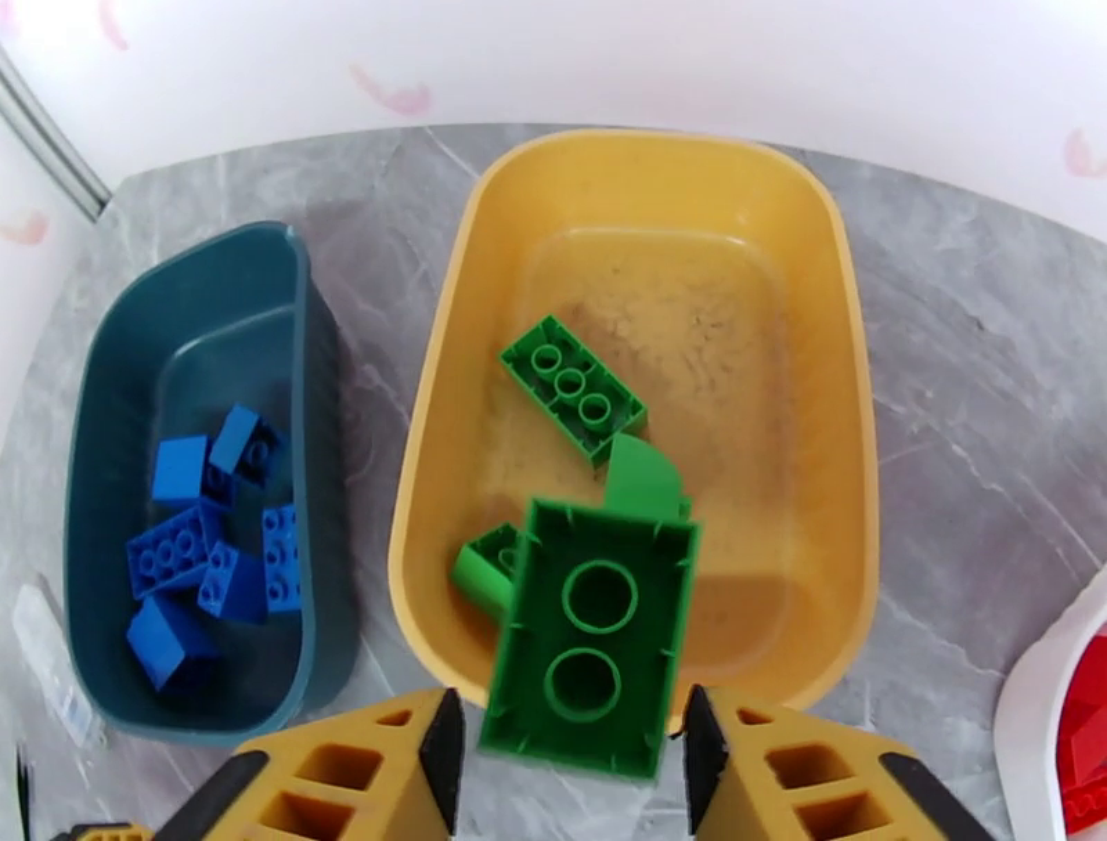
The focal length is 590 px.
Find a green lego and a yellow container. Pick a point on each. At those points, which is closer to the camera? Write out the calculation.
Green lego: pixel (551, 363), depth ~ 26.1 cm
Yellow container: pixel (689, 255), depth ~ 29.0 cm
Compare the depths: 26.1 < 29.0
Closer: green lego
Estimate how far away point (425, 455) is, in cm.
20.2
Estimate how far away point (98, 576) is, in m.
0.215
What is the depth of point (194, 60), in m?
0.294
